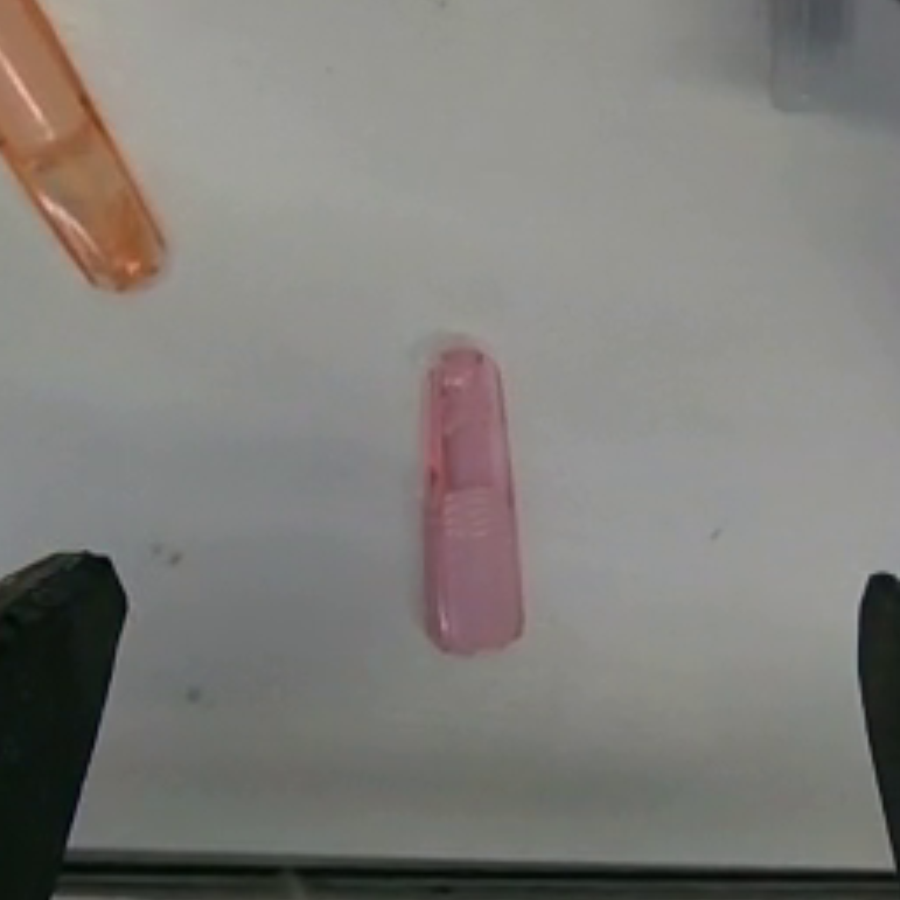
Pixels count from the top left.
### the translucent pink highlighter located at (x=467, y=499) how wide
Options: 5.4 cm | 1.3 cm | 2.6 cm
2.6 cm

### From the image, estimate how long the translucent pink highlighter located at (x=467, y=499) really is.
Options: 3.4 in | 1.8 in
3.4 in

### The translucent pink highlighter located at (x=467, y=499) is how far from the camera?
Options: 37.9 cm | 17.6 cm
37.9 cm

